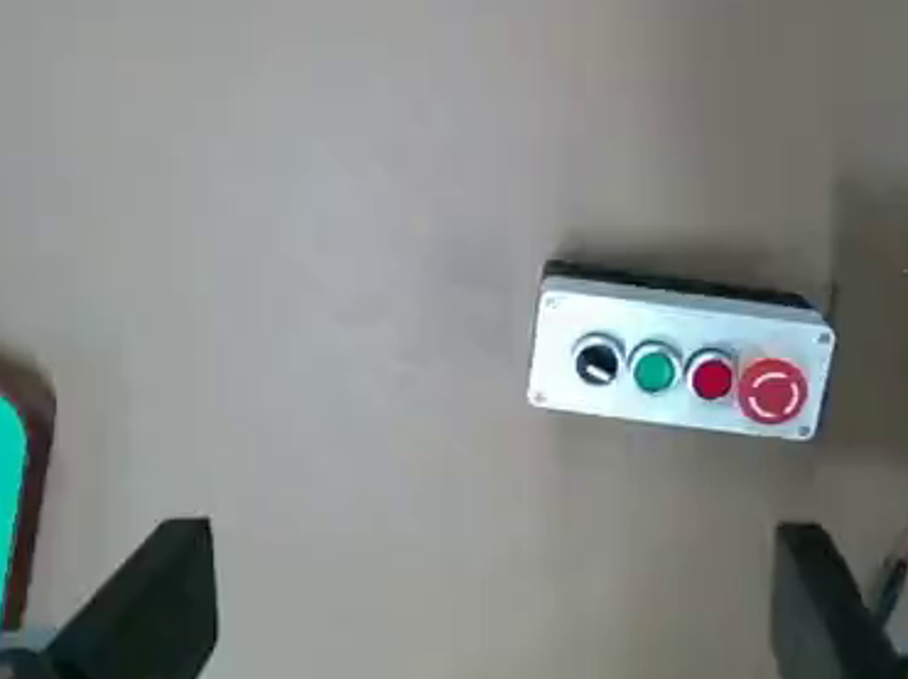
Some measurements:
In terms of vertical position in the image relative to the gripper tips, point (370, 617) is further down.
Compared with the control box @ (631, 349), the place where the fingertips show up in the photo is lower.
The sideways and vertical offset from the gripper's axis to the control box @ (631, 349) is 4.8 cm right and 6.8 cm down.
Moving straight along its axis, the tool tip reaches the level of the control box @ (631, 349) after 38.8 cm.
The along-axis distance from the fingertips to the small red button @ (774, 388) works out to 37.5 cm.
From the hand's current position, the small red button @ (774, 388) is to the right.
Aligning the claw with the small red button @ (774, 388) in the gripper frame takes 12.7 cm right and 8.7 cm down.
